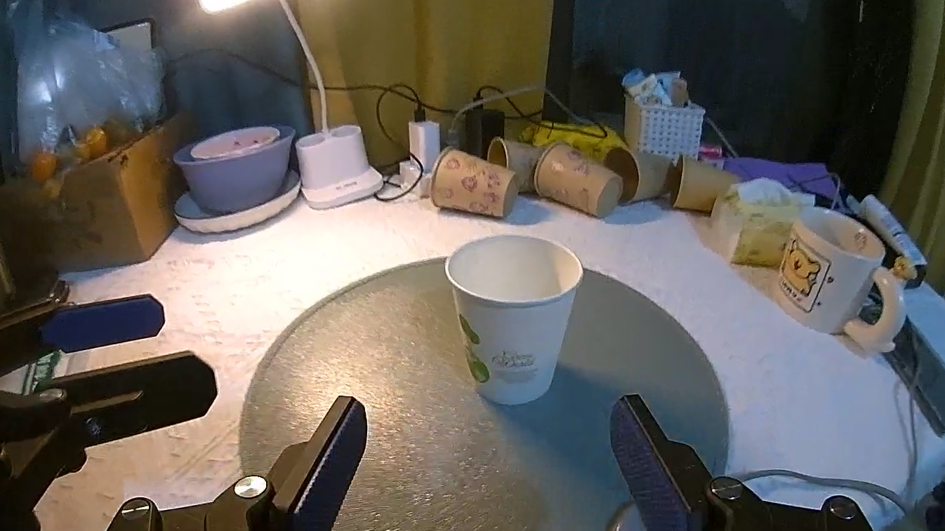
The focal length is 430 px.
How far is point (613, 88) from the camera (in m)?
0.68
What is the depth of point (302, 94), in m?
0.48
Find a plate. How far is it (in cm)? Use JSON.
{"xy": [187, 212], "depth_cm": 44.1}
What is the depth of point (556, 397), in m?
0.26
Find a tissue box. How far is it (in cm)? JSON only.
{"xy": [748, 234], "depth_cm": 37.1}
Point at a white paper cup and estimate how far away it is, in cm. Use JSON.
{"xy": [514, 285], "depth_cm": 26.2}
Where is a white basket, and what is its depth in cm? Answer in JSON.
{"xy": [655, 130], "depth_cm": 52.1}
